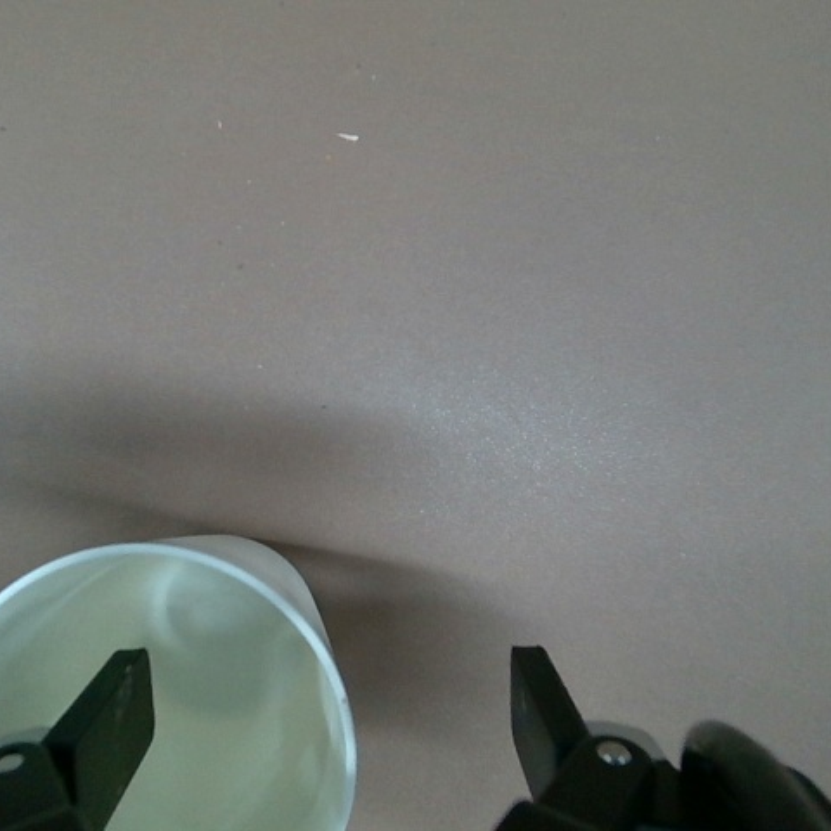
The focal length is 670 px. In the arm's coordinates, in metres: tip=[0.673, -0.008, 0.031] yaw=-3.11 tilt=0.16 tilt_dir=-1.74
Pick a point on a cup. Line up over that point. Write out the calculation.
Cup: at (253, 745)
Where the gripper would land: (326, 662)
Gap right in the image ≈ -0.022 m
Gap up in the image ≈ -0.033 m
Image right, in the arm's axes = (cos(yaw), sin(yaw)) = (cos(-3.11), sin(-3.11)) = (-1.000, -0.032)
Image up, in the arm's axes = (-sin(yaw), cos(yaw)) = (0.032, -1.000)
Move = gap right * image right + gap up * image up = -0.022 * (-1.000, -0.032) + (-0.033) * (0.032, -1.000) = (0.021, 0.034) m
New position = tip + move = (0.673, -0.008) + (0.021, 0.034) = (0.694, 0.026) m
Length of the move = sqrt(0.021^2 + 0.034^2) = 0.040 m
Already lined up (within 0.02 m)? 0.040 >= 0.02, so no
